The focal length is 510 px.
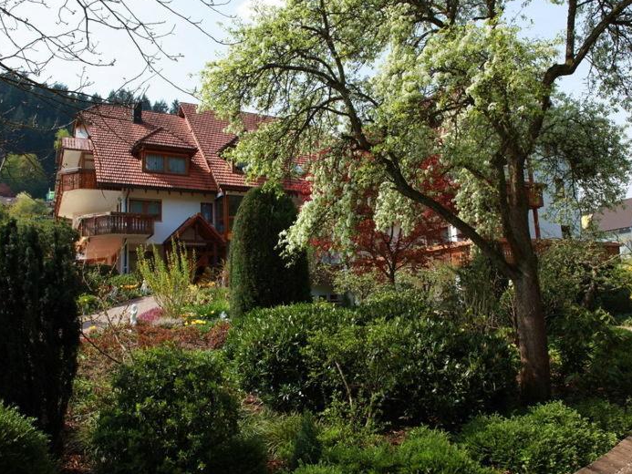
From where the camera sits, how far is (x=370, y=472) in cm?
380

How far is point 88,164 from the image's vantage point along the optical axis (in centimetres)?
2854

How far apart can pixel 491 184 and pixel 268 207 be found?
4.11 metres

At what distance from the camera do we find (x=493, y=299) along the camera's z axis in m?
8.35

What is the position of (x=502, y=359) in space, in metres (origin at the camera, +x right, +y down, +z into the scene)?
(2.11, 1.39, 5.83)

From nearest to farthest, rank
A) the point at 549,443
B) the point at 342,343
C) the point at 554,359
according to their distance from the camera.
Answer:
1. the point at 549,443
2. the point at 342,343
3. the point at 554,359

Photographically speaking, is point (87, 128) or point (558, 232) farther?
point (558, 232)

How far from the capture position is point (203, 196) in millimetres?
25801

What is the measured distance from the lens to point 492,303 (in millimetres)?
8225

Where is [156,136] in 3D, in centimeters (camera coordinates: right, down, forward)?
(-779, -492, 2508)

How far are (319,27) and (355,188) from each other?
2.18 metres

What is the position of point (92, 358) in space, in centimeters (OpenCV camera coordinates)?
(-307, 167, 706)

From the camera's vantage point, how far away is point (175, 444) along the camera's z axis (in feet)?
12.5

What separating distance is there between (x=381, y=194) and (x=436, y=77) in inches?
112

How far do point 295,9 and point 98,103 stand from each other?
3841 millimetres

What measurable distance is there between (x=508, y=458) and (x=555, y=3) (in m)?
5.14

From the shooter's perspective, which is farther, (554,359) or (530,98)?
(554,359)

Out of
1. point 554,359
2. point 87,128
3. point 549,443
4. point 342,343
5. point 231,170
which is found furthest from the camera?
point 231,170

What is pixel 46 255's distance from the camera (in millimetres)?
4831

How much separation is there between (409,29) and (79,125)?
4741mm

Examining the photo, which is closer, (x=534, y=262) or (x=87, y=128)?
(x=87, y=128)

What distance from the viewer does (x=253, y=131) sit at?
755cm

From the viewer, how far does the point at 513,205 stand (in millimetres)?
6505
